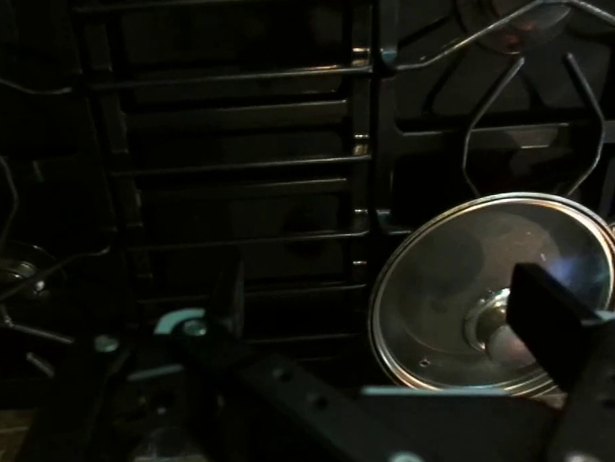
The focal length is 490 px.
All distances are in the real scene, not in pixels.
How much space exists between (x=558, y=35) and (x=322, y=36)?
0.179 metres

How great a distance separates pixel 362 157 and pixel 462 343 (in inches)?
6.82

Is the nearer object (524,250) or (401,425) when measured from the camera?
(401,425)

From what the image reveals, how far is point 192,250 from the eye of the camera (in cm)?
43.9

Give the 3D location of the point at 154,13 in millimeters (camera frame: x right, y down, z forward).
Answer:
(-112, -159, 356)

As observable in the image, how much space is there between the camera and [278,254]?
443 millimetres

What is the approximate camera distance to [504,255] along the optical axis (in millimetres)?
410

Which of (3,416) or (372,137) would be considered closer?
(372,137)

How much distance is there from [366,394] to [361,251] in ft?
1.103

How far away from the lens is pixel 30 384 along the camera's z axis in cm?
46.9

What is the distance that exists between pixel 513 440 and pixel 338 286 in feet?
1.166

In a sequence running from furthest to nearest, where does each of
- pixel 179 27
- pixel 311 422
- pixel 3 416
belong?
pixel 3 416 → pixel 179 27 → pixel 311 422

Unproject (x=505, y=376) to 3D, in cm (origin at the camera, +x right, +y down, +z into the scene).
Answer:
(16.6, 12.2, 42.6)

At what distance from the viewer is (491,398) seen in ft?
0.320

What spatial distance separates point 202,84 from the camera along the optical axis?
0.370 m

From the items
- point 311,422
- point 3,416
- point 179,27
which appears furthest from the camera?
point 3,416

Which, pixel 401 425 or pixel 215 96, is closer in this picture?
pixel 401 425

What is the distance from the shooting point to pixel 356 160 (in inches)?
15.85

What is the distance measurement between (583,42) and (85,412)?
1.412 ft

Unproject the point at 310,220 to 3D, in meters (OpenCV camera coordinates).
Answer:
(0.002, -0.009, 0.432)

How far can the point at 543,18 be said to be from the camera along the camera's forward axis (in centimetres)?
36.1

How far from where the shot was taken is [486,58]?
15.25 inches
